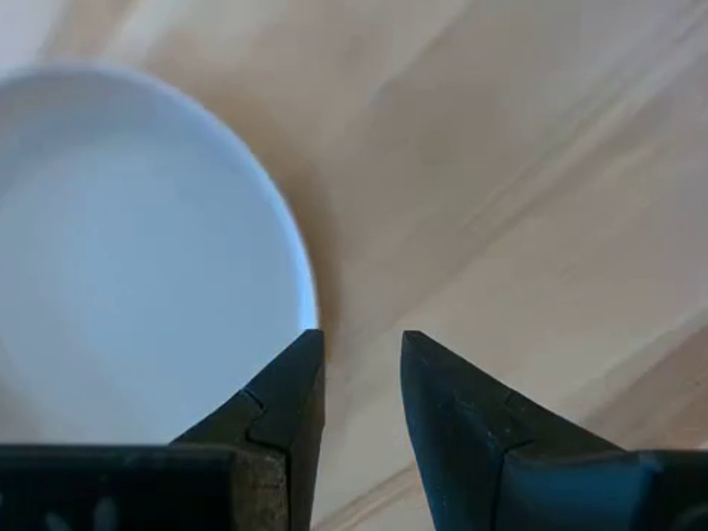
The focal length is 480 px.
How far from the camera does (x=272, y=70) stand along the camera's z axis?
178 millimetres

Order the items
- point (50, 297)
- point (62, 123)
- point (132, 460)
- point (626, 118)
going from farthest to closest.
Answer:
1. point (50, 297)
2. point (62, 123)
3. point (626, 118)
4. point (132, 460)

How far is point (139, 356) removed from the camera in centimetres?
21.5

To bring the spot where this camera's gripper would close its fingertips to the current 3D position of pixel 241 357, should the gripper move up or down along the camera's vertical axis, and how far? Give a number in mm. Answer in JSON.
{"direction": "down", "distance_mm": 21}

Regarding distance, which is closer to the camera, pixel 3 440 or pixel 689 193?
pixel 689 193

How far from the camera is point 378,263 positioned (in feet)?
0.622

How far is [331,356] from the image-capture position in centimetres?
20.2

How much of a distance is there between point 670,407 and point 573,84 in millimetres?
126

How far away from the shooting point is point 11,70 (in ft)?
0.624

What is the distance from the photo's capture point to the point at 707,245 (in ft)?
0.566

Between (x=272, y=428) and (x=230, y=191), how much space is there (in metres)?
0.144

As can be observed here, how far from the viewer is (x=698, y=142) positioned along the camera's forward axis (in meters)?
0.165

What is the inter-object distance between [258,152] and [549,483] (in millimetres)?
161

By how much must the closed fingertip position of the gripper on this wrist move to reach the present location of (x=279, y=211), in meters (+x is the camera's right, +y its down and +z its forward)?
(-0.032, -0.041, 0.075)

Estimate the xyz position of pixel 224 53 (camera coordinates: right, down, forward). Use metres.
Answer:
(-0.049, -0.080, 0.178)

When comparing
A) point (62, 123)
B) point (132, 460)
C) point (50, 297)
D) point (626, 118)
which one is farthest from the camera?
point (50, 297)

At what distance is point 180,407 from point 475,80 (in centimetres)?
18.7

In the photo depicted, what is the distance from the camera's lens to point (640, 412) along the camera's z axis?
189 millimetres

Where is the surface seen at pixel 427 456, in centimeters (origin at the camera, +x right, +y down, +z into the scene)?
(1.3, 3.5, 8.9)

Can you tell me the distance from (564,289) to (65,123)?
211 mm

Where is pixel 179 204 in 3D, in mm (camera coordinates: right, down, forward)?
(-73, -25, 194)

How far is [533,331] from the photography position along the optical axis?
0.187 meters

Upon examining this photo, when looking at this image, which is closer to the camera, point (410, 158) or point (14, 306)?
point (410, 158)

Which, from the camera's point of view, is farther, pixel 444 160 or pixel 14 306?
pixel 14 306

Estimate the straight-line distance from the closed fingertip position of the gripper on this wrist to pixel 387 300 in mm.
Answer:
83

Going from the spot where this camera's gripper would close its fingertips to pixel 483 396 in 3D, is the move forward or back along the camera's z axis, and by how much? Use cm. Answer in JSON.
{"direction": "back", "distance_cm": 3.5}
